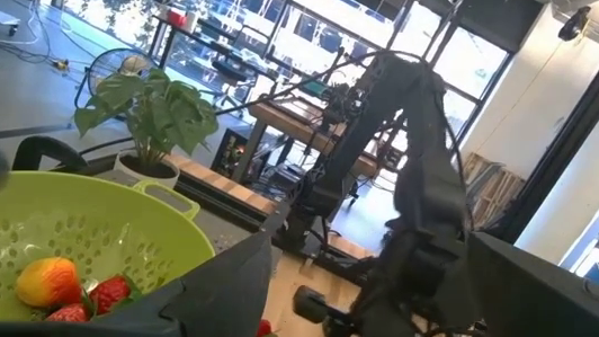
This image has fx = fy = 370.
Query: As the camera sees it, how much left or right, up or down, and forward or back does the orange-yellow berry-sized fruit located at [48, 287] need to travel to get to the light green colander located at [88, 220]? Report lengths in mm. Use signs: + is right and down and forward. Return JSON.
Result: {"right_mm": 2, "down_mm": -39, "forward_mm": 33}
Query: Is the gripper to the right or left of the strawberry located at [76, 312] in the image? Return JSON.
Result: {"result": "right"}
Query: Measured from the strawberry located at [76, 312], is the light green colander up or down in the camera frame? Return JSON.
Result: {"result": "up"}
